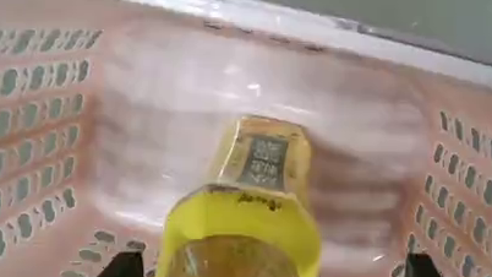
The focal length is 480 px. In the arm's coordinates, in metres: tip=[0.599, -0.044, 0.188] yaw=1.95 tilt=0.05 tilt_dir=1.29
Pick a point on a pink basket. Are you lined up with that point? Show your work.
Pink basket: pixel (77, 86)
Spot straight below the gripper: (277, 253)
Gap right in the image ≈ -0.132 m
Gap up in the image ≈ 0.041 m
Image right, in the arm's axes = (cos(yaw), sin(yaw)) = (cos(1.95), sin(1.95)) = (-0.370, 0.929)
Image up, in the arm's axes = (-sin(yaw), cos(yaw)) = (-0.929, -0.370)
Move = gap right × image right + gap up × image up = -0.132 × (-0.370, 0.929) + 0.041 × (-0.929, -0.370) = (0.011, -0.138) m
Goal = tip + move = (0.599, -0.044) + (0.011, -0.138) = (0.610, -0.182) m
Length of the move = √(0.011² + (-0.138)²) = 0.138 m
Lined up (within 0.02 m)? 0.138 ≥ 0.02, so no
